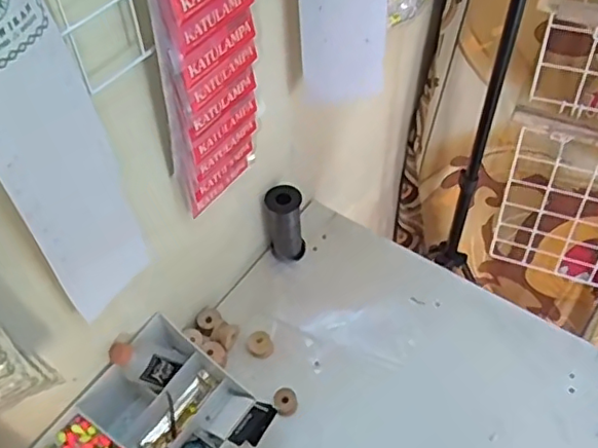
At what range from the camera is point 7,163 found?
16.86 inches

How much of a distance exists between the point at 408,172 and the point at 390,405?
623 mm

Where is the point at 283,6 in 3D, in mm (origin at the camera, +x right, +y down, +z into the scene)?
(-17, -237, 679)

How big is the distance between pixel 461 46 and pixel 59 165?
73.6cm

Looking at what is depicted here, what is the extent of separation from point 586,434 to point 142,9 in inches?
26.75

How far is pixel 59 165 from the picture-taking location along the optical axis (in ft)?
1.560

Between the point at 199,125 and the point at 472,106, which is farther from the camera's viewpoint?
the point at 472,106

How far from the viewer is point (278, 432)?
744 millimetres

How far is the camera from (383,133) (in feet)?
3.695

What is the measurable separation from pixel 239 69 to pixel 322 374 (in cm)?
39.7

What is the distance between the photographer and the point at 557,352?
0.794 meters

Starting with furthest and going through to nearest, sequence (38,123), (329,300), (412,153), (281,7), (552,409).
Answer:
(412,153), (329,300), (552,409), (281,7), (38,123)

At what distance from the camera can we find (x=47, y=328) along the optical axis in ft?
1.912

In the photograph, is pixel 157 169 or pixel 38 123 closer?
pixel 38 123

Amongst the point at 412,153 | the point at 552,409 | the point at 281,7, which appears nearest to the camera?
the point at 281,7

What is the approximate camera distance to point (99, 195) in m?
0.536

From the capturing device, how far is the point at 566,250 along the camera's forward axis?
3.619ft

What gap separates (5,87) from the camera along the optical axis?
0.399m

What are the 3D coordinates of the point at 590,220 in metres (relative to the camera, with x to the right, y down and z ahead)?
(0.486, -0.006, 1.051)

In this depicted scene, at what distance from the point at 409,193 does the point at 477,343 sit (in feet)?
1.855

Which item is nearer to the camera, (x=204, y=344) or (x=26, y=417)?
(x=26, y=417)

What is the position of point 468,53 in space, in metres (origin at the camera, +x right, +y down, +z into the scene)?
(0.273, -0.274, 1.011)

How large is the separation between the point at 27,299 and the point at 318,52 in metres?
0.402
